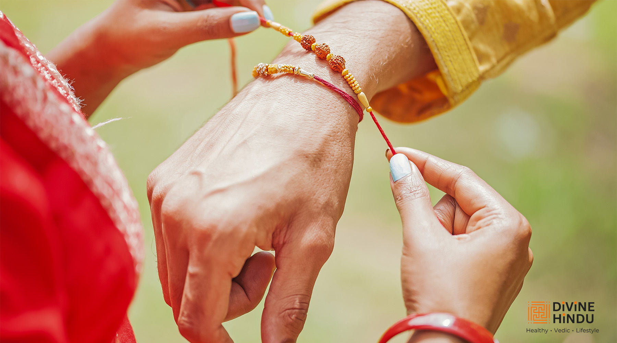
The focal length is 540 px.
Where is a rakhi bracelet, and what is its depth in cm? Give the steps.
Position in the image: (325, 55)
Endpoints: (259, 17), (372, 108)
Size in the image = sqrt((372 - 259)^2 + (108 - 17)^2) = 145 px
Real size ≈ 7.2 cm
Distance = focal length * real size / size in the image = 540 * 7.2 / 145 = 26.8 cm
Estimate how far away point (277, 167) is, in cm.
22.8
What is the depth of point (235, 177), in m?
0.226
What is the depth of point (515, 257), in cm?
22.0
